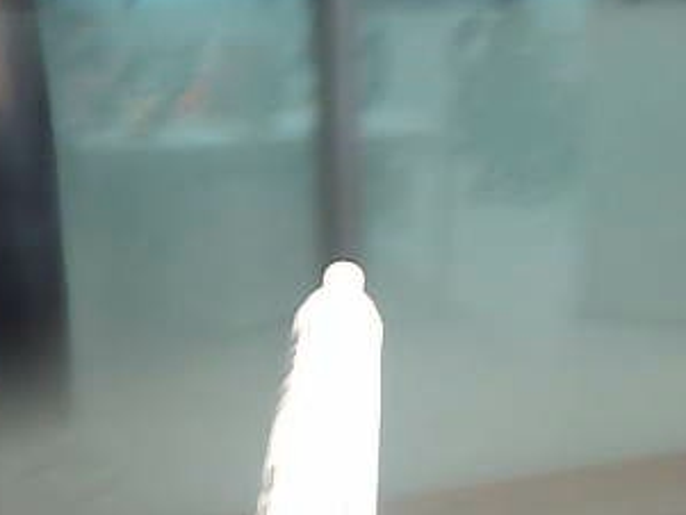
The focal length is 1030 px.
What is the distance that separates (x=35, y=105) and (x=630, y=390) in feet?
3.869

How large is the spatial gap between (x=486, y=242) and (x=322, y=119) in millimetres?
368

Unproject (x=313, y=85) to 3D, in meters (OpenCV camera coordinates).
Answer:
(-0.047, -0.273, 1.669)

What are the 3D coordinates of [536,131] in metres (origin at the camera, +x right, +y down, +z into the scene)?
(0.332, -0.216, 1.780)

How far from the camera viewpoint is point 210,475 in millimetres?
1799

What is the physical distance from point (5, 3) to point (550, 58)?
85.9cm

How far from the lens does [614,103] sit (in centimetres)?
180.2

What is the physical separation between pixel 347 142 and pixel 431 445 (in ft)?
1.914

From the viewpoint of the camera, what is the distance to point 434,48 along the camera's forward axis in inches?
66.84

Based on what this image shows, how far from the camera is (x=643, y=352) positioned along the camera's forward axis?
1.945 metres

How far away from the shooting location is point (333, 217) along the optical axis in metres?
1.717

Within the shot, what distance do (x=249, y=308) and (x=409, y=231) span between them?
0.301m

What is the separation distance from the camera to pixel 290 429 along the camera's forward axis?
13.7 centimetres

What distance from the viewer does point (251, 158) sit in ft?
5.506

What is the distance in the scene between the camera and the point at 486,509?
6.358ft

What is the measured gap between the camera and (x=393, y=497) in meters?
1.881

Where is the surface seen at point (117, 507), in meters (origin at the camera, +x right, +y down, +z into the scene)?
(-0.386, 0.428, 1.772)

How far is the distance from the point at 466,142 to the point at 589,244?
312 millimetres
